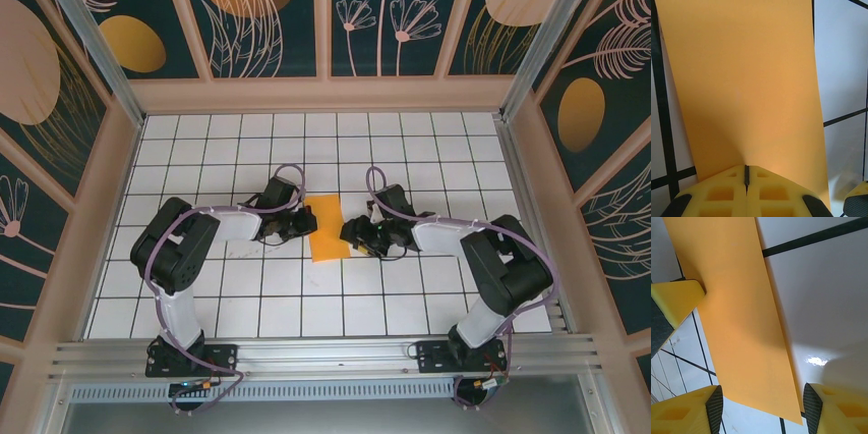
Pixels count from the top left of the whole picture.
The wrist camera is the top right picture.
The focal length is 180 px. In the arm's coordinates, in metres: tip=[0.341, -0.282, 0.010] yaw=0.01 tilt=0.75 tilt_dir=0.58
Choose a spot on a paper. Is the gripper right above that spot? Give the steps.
Paper: at (745, 81)
Spot straight below the gripper: (744, 173)
Offset right in the picture ≈ 0.000 m
Offset up in the picture ≈ 0.048 m
Picture right, in the arm's axes = (cos(yaw), sin(yaw)) = (cos(0.01), sin(0.01)) = (1.000, 0.010)
Picture up, in the arm's axes = (-sin(yaw), cos(yaw)) = (-0.010, 1.000)
Move = offset right · picture right + offset up · picture up = 0.000 · (1.000, 0.010) + 0.048 · (-0.010, 1.000) = (0.000, 0.048) m
Target = tip + move = (0.341, -0.282) + (0.000, 0.048) = (0.341, -0.234) m
Distance to move = √(0.000² + 0.048²) = 0.048 m
Lined up (within 0.02 m)? 0.048 ≥ 0.02, so no
